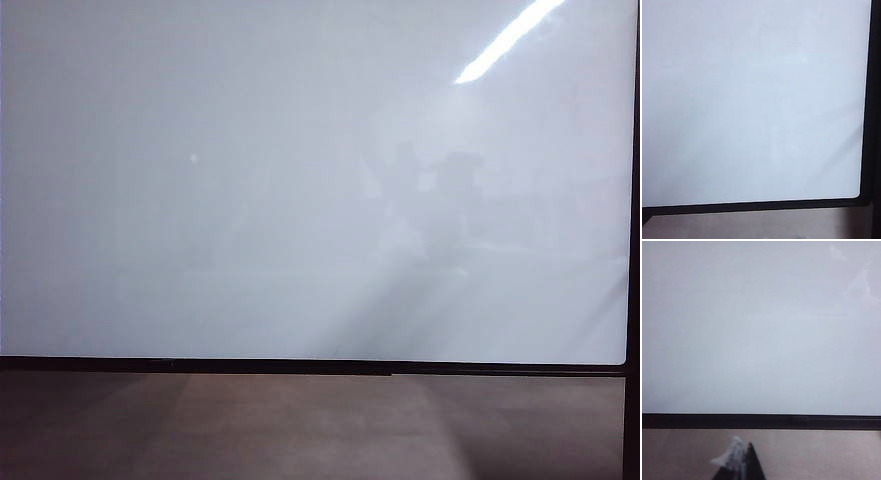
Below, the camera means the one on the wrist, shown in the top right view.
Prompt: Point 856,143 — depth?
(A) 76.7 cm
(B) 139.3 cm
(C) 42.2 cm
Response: C

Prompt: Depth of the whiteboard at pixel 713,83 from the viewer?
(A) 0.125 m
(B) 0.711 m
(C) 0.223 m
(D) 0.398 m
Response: D

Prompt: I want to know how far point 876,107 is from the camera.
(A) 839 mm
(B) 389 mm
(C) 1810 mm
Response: B

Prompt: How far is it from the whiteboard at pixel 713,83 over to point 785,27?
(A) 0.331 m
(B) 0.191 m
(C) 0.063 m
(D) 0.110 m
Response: D

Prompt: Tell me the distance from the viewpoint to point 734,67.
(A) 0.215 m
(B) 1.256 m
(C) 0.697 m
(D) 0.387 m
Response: D

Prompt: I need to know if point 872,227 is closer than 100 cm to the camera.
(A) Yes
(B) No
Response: A

